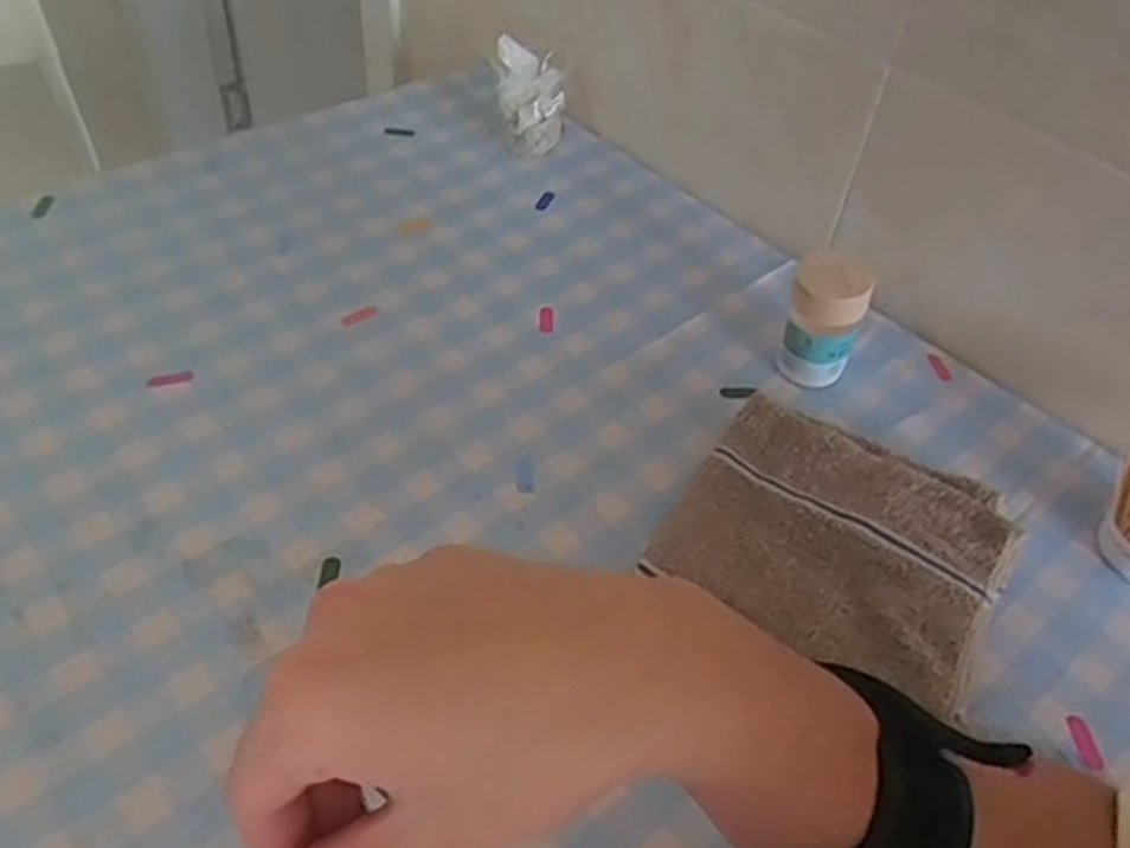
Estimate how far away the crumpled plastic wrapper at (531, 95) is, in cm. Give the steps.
Endpoints: (527, 48), (523, 154)
Actual size ≈ 9.0 cm
Size in the image = √((527 − 523)² + (154 − 48)²) = 106 px
Focal length ≈ 900 px
Distance from the camera = focal length × actual size / size in the image = 900 × 9.0 / 106 = 76.4 cm
